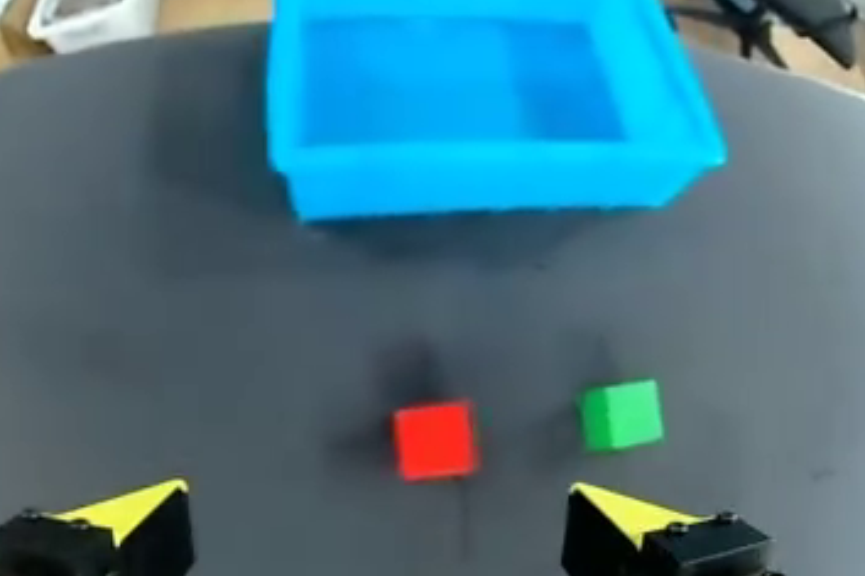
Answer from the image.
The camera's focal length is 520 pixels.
Need the closer of the red cube and the blue box to the camera.
Answer:
red cube
How wide should I open the fingers to get around the red cube? Answer in cm. Digits only.
Answer:
3.3
